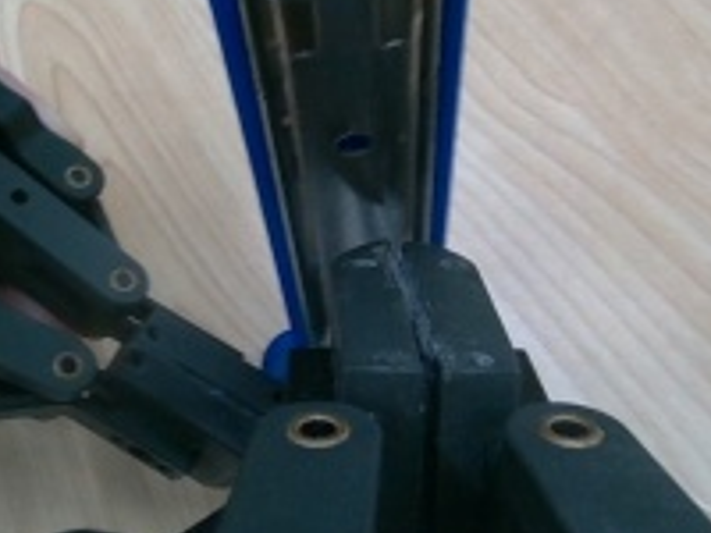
<question>What is the distance between the camera and the spot at pixel (609,378)? Report lengths in cm. Leave out the unit.</question>
<answer>18.3</answer>
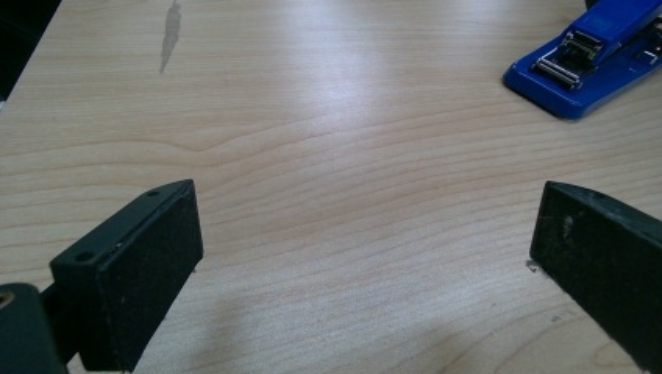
<question>What is the distance between the camera and the spot at pixel (219,72)? Report lengths in cm. Leave out the unit.</question>
<answer>19.3</answer>
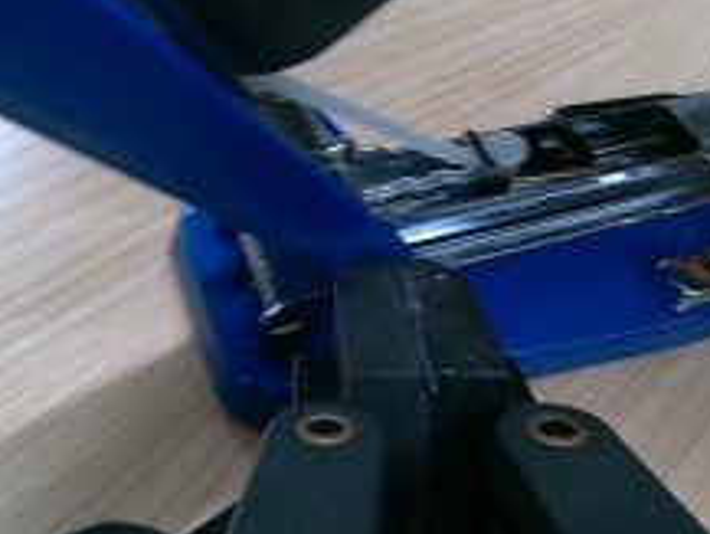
<question>What is the distance between the camera and the spot at pixel (76,411)? Report lengths in cm. Leave out the unit.</question>
<answer>11.4</answer>
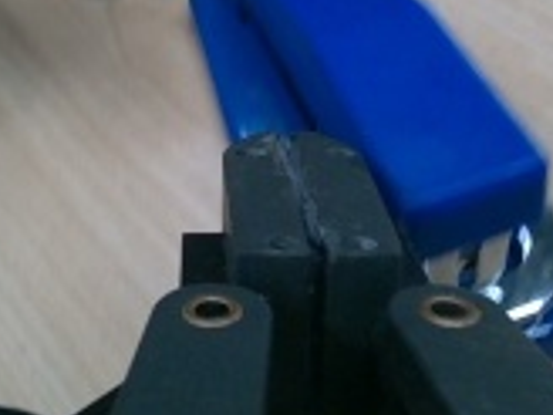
<question>What is the distance between the camera and the spot at pixel (109,89)? Report lengths in cm. Leave out the unit.</question>
<answer>20.4</answer>
